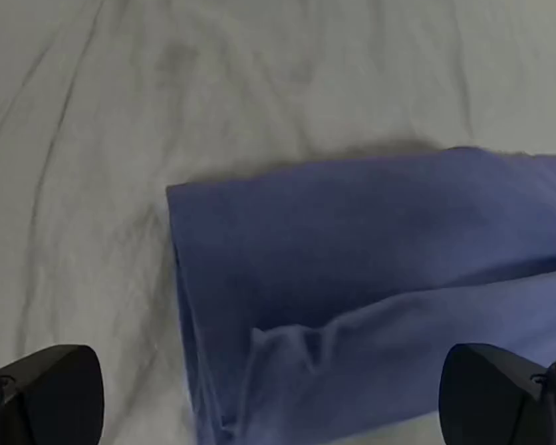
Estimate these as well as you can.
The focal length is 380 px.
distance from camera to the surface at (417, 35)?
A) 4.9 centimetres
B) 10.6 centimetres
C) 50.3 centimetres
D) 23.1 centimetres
D)
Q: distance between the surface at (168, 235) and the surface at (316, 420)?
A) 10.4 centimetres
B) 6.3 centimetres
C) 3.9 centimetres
A)
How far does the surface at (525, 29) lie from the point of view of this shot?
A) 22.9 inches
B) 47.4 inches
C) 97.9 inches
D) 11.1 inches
D)
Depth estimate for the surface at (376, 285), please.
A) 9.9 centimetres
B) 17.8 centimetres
B)
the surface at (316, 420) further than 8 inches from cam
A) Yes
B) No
B)
